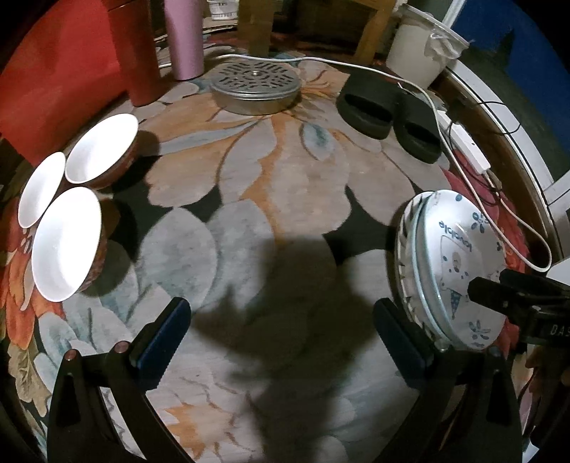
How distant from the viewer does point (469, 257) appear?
207mm

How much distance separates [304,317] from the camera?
0.185 meters

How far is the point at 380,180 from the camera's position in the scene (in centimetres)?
26.0

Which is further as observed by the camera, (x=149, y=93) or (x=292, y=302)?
(x=149, y=93)

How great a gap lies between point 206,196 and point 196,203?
1.3 cm

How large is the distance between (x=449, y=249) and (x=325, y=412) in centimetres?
21.9

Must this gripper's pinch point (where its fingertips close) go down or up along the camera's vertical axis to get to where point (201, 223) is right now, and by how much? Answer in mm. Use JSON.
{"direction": "up", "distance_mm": 48}

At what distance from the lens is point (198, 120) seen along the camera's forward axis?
25.4 cm

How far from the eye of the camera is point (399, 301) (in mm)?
203

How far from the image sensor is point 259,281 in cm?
19.1

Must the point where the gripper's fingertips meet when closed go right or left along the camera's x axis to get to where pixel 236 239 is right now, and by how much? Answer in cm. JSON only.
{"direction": "left", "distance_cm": 4.4}

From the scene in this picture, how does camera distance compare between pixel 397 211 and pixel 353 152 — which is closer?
pixel 397 211

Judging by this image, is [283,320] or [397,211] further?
[397,211]

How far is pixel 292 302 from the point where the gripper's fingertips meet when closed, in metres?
0.063

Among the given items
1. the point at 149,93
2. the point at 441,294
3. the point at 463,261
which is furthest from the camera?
the point at 149,93

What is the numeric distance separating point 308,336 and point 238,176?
0.176m

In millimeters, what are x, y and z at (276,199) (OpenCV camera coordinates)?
(-8, -39, 224)

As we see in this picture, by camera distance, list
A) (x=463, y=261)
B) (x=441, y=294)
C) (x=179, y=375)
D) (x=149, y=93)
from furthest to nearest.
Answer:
1. (x=149, y=93)
2. (x=463, y=261)
3. (x=441, y=294)
4. (x=179, y=375)

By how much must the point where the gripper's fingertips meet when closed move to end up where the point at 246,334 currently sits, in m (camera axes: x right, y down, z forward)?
(-0.032, 0.047, 0.042)

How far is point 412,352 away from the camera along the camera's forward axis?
65 millimetres

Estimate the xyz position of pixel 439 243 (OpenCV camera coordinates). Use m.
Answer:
(0.175, 0.006, 0.204)

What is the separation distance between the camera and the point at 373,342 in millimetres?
184

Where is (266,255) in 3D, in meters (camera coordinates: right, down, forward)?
(-0.017, 0.016, 0.201)

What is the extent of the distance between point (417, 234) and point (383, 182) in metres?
0.108

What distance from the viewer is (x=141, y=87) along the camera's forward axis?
227 millimetres

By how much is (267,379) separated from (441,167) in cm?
41.5

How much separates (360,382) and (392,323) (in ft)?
0.425
